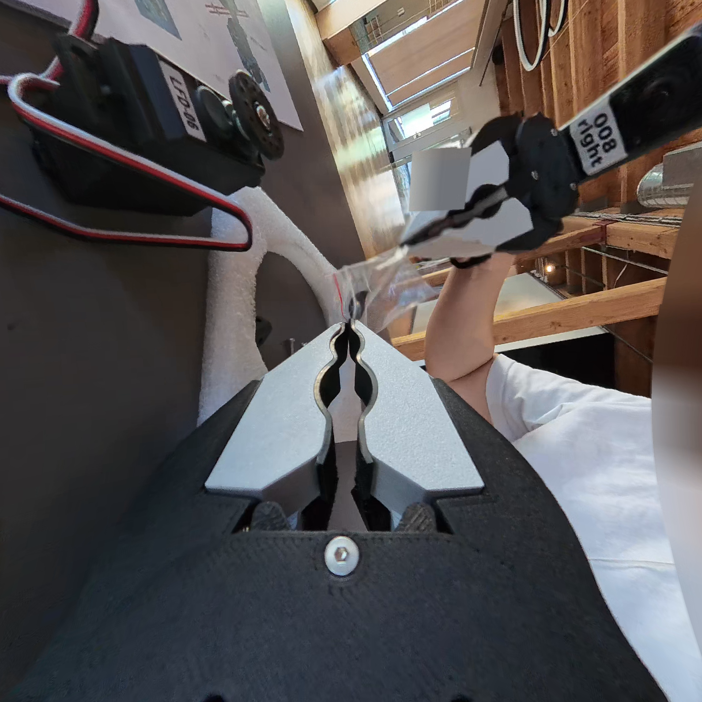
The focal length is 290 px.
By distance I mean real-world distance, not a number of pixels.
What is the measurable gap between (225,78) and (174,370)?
0.160m

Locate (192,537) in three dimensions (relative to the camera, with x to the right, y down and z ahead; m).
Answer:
(-0.030, 0.036, 0.056)

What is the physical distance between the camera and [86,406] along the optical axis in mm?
73

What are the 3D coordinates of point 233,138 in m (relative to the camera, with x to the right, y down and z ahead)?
(-0.032, -0.059, 0.082)

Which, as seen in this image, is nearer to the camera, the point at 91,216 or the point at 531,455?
the point at 91,216

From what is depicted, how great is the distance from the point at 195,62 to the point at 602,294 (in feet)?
8.278

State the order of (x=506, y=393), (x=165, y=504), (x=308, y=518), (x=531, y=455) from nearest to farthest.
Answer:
(x=165, y=504) → (x=308, y=518) → (x=531, y=455) → (x=506, y=393)

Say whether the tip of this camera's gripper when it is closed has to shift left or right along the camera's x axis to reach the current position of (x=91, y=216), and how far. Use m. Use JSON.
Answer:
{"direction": "left", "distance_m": 0.072}

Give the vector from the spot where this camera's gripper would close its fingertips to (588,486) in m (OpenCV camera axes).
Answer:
(0.227, 0.144, 0.128)

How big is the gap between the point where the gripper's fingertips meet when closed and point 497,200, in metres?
0.159

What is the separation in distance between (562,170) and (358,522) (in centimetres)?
28.6

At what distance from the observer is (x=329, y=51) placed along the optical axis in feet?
15.637

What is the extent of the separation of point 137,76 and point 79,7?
6.1 centimetres

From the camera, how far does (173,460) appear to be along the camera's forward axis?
0.233 ft

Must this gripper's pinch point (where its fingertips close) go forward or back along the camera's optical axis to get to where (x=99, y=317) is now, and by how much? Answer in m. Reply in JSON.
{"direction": "back", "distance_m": 0.073}

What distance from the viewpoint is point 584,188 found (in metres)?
4.429

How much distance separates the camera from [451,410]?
84mm

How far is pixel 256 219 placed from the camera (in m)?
0.134

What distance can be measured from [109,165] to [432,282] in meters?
4.725

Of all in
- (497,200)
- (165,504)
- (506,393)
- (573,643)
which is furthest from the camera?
(506,393)

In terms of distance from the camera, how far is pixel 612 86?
3.653 m

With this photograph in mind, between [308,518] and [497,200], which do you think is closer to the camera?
[308,518]

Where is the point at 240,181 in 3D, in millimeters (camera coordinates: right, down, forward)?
(-36, -56, 97)

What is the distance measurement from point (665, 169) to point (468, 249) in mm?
3299

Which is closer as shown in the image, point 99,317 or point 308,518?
point 99,317

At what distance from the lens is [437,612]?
44mm

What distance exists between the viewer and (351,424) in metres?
0.186
